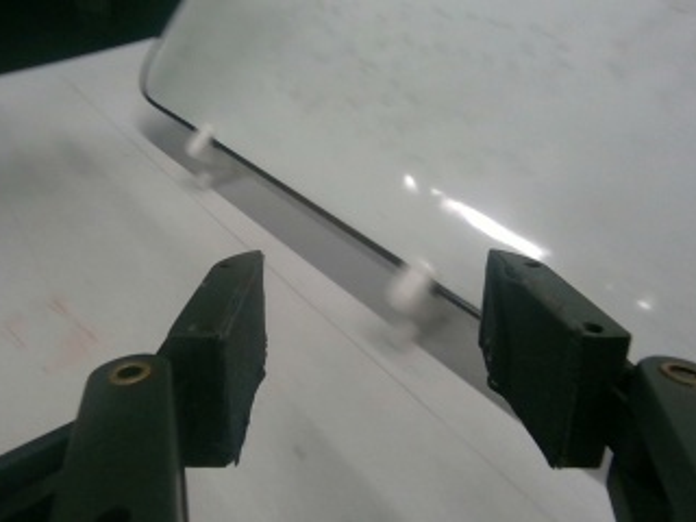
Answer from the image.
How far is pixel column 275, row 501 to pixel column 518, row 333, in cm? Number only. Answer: 11.2
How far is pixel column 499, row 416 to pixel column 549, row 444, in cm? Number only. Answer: 10.6
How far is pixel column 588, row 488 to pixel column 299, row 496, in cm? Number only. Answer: 9.6
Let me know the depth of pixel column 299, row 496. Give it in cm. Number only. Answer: 15.8
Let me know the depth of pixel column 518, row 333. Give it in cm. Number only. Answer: 8.7
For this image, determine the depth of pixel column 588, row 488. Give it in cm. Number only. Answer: 15.8
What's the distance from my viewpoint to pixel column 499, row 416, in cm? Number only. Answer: 17.8
